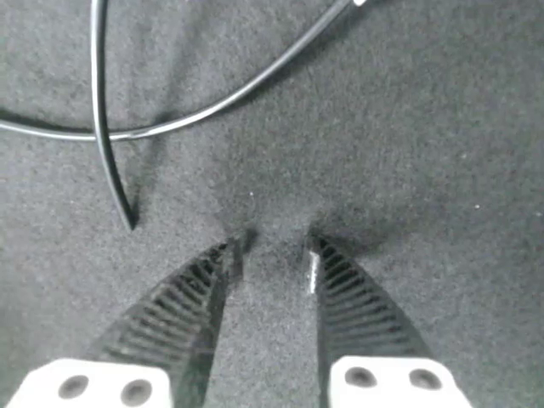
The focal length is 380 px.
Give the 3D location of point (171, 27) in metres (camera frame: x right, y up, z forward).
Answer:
(-0.026, 0.047, 0.106)

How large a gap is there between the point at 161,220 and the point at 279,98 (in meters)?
0.053

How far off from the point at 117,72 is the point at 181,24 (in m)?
0.024

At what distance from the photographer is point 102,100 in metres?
0.101

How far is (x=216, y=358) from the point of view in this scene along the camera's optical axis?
0.447 ft

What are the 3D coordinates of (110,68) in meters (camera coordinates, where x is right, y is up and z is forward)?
(-0.045, 0.037, 0.111)

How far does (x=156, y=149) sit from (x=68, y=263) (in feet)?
0.177

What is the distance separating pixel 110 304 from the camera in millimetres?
136

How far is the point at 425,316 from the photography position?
12.0 centimetres

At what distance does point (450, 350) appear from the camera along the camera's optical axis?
0.402 ft

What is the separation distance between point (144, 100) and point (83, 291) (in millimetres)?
72

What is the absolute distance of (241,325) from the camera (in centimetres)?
13.1

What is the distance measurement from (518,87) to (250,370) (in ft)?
0.389

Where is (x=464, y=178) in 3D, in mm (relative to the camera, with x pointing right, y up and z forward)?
(54, 6, 106)

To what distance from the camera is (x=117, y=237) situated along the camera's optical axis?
12.8 centimetres

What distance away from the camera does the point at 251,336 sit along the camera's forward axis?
13.2 centimetres

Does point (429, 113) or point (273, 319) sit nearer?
point (429, 113)

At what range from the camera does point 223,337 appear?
133 millimetres

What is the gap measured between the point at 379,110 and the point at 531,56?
0.125 feet

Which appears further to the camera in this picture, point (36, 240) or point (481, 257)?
point (36, 240)
